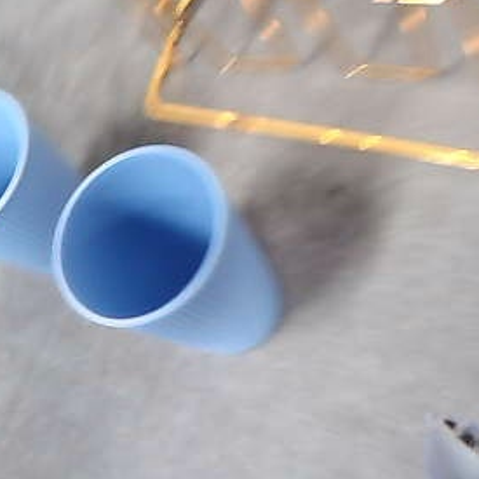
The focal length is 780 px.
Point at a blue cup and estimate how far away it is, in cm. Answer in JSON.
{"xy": [155, 256], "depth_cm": 41.3}
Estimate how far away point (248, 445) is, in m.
0.40
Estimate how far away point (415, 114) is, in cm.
41.1
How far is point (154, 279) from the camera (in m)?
0.41
